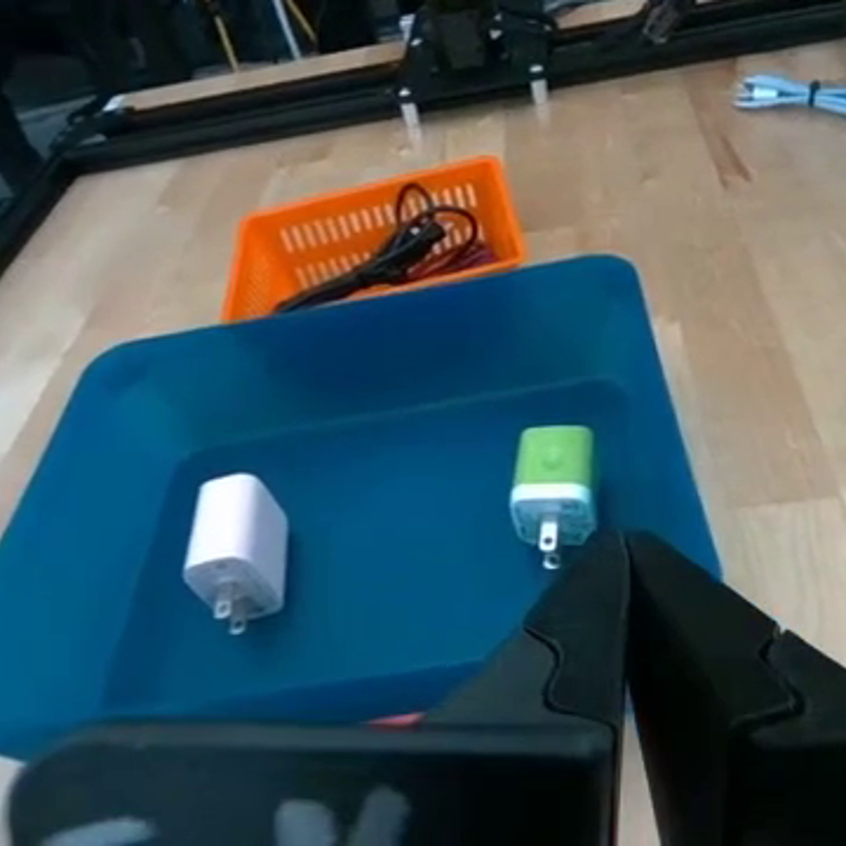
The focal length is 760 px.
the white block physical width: 42mm
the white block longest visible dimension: 64mm
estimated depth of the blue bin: 362mm
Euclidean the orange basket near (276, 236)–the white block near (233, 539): 227mm
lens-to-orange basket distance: 450mm
